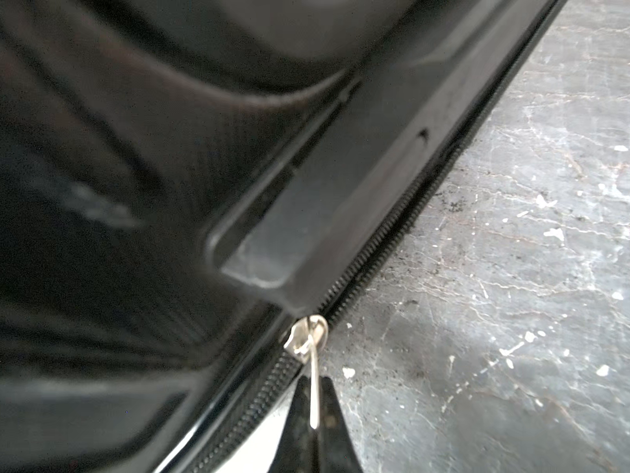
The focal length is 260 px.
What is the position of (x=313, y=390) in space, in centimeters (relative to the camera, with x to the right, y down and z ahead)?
(-0.1, 4.5, 8.4)

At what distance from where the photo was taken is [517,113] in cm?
22.4

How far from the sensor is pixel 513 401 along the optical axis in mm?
149

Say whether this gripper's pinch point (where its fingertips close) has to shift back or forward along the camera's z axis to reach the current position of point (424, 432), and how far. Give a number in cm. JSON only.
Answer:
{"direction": "forward", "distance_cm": 5.6}

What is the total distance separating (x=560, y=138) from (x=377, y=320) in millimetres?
202

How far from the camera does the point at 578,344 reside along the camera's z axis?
0.15 metres

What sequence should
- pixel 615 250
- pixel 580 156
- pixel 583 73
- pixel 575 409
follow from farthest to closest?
pixel 583 73 > pixel 580 156 > pixel 615 250 > pixel 575 409

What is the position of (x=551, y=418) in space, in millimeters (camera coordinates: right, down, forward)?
(131, 94, 143)

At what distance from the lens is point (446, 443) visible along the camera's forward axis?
0.483ft

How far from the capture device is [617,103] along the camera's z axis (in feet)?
0.69

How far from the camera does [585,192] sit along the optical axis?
188 mm

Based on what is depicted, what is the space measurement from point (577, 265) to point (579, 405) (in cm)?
7.9

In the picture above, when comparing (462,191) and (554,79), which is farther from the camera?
(554,79)

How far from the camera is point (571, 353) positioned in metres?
0.15

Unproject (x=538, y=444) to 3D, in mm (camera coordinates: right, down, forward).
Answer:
(121, 104, 140)

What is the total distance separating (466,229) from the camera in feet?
0.63

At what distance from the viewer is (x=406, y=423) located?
154 millimetres

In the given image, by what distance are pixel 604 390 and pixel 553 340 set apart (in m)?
0.03

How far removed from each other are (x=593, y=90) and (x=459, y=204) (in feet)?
0.52

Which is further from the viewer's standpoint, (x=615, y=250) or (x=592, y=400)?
(x=615, y=250)

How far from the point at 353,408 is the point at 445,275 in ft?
0.33

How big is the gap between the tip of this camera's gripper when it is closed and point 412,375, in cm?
9.4

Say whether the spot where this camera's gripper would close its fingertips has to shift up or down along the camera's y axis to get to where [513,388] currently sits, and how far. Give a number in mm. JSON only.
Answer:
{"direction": "down", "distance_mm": 32}

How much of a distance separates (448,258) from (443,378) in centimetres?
7.3

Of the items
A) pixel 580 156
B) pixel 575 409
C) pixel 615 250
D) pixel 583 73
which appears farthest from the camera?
pixel 583 73

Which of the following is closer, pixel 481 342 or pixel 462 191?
pixel 481 342

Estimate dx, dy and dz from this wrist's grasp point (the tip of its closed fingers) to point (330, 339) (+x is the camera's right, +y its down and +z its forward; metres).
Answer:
(0.008, 0.014, 0.085)
